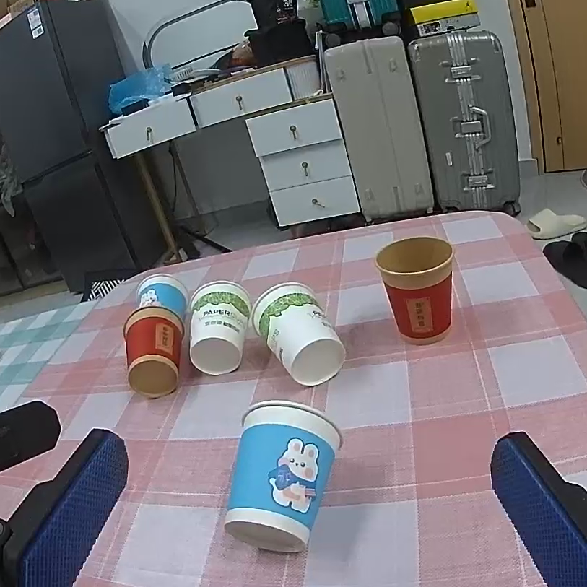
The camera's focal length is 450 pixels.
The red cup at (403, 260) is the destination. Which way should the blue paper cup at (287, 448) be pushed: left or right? right
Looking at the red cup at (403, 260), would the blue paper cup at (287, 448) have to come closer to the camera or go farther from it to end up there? farther
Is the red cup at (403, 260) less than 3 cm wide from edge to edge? nope
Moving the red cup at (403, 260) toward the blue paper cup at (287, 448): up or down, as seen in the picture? down
